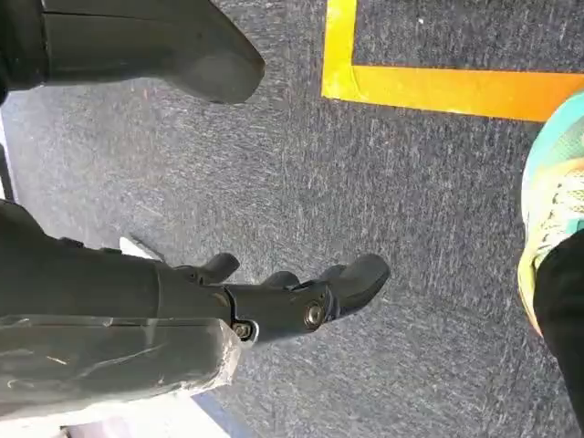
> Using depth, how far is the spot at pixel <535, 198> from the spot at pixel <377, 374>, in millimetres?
around 500 millimetres
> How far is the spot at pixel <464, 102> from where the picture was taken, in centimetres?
around 60.0 centimetres
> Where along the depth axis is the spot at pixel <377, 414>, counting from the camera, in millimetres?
around 863 millimetres
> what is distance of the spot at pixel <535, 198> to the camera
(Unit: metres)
around 0.507 metres
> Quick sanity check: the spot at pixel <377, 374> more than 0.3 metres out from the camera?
yes
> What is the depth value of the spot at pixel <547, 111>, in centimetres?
around 53.4 centimetres
